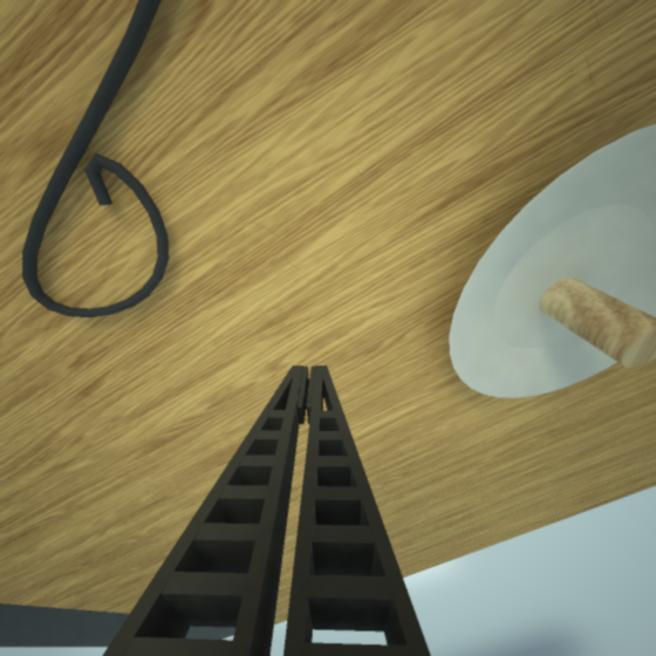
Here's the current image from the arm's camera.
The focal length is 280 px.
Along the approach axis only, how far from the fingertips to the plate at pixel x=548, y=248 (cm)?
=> Around 11.8 cm forward.
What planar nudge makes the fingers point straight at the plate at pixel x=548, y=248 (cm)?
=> Move the gripper 15.8 cm right and 1.7 cm up.
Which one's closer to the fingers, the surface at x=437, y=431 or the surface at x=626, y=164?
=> closer: the surface at x=626, y=164
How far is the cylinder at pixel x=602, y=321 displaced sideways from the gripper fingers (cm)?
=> It comes to 18.2 cm right.
